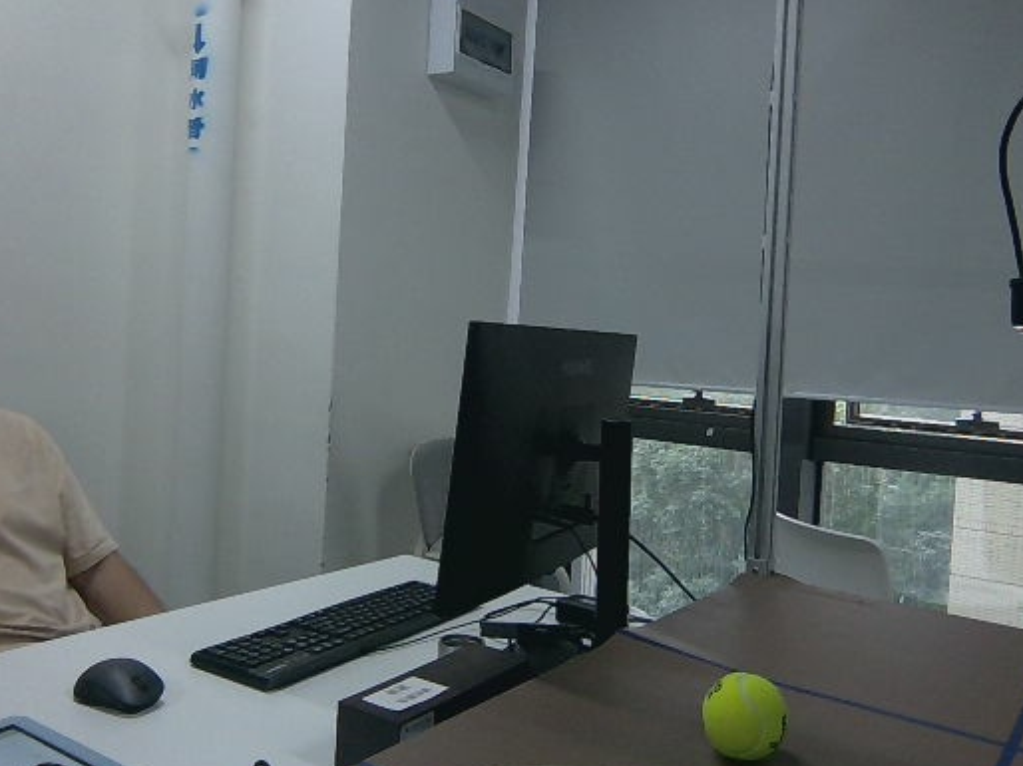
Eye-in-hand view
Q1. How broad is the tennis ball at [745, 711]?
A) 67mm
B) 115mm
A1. A)

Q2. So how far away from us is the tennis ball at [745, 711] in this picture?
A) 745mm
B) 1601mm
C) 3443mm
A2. A)

